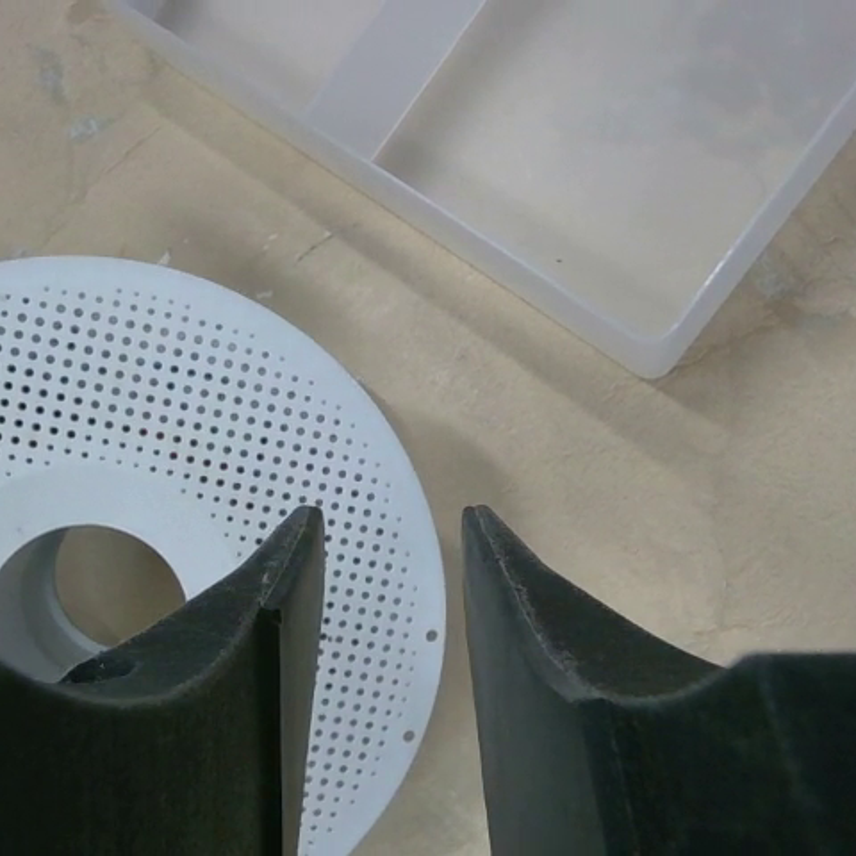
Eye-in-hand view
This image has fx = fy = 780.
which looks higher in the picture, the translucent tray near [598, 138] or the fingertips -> the translucent tray near [598, 138]
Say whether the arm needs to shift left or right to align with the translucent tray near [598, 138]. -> right
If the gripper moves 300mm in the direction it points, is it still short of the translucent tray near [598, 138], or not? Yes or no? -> no
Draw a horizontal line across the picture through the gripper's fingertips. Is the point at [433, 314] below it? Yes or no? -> no
